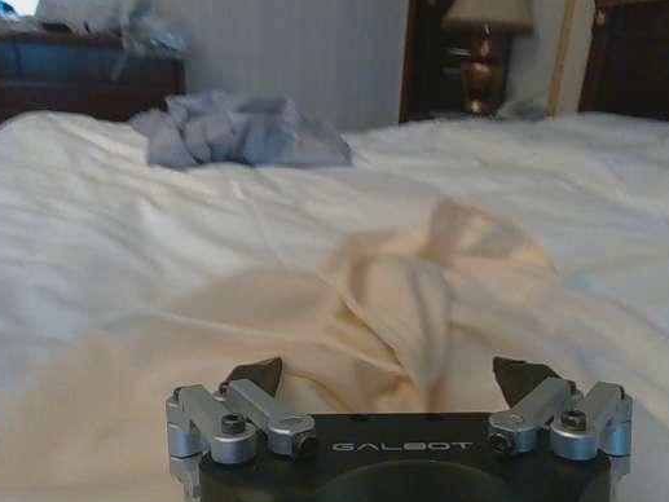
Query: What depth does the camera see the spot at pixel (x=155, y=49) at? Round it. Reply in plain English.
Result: The z-distance from the camera to the spot at pixel (x=155, y=49) is 2.7 m.
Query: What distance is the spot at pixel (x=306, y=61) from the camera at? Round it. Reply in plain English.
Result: The range from the camera to the spot at pixel (x=306, y=61) is 3.5 m.
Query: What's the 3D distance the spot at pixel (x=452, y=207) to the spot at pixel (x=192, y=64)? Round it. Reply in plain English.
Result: The straight-line distance between the spot at pixel (x=452, y=207) and the spot at pixel (x=192, y=64) is 3.2 m.
